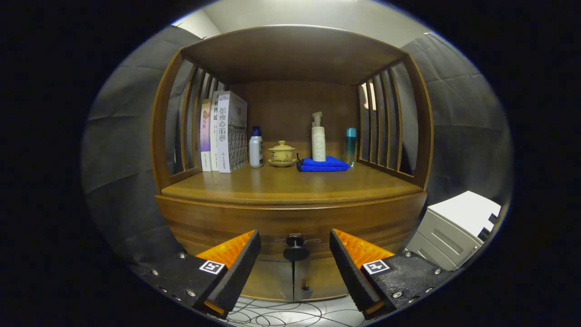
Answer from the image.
3D dist the small black round drawer knob at (295,249) to the countertop at (290,184): 145 mm
the small black round drawer knob at (295,249) observed depth: 181 mm
sensor-to-pixel (355,110) distance: 514 mm
camera-to-countertop at (290,184) distance: 291 mm
estimated depth of pixel (292,74): 419 mm
farther target (pixel (375,110), pixel (344,219)): Pixel (375,110)
